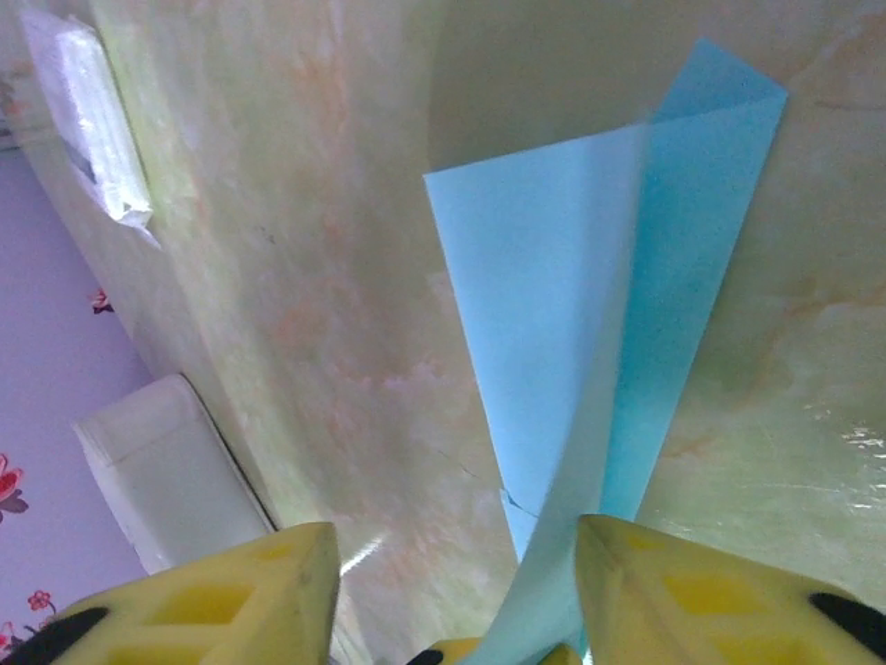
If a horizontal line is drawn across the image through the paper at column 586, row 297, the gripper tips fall below it.
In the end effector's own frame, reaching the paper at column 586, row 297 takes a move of 27 millimeters to the right, 32 millimeters up and 36 millimeters forward.
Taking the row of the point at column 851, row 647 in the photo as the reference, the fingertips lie above it.
